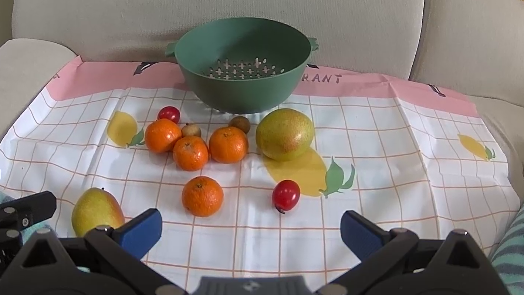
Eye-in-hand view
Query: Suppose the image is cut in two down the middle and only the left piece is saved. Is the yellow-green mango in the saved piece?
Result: Yes
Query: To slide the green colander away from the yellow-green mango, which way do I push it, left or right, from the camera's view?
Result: Right
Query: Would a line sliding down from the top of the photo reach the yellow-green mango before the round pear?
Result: No
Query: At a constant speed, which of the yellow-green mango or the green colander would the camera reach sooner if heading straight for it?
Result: The yellow-green mango
